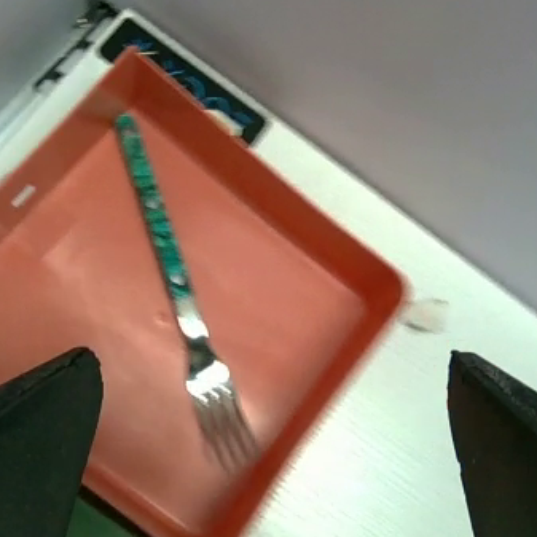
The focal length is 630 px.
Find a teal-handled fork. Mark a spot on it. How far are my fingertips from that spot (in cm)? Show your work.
Where the fingertips would meet: pixel (271, 365), depth: about 14.9 cm
Teal-handled fork: pixel (207, 383), depth: about 36.3 cm
Forward = object depth - fingertip depth = 36.3 - 14.9 = 21.4 cm
Right of the fingertips: about -4.4 cm
Down from the fingertips: about 3.5 cm
Total distance = sqrt(forward^2 + right^2 + down^2) = sqrt(21.4^2 + (-4.4)^2 + 3.5^2) = 22.1 cm
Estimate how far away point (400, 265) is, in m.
0.417
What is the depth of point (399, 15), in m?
0.290
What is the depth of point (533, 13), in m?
0.252
